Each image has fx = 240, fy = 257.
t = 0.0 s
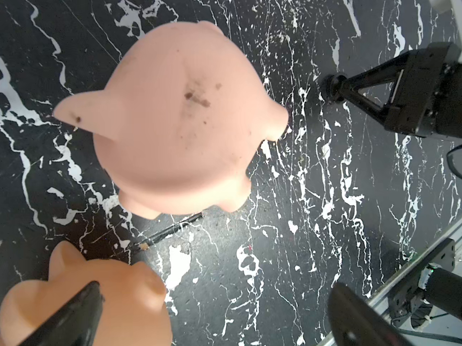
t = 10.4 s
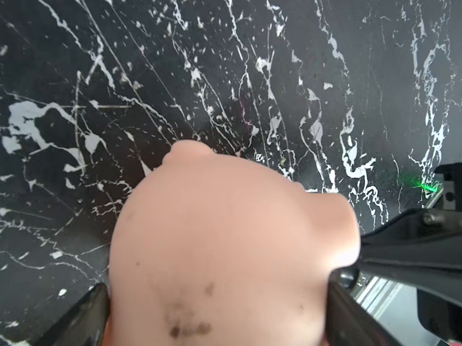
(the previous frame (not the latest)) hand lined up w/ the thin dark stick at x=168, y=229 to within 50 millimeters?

No.

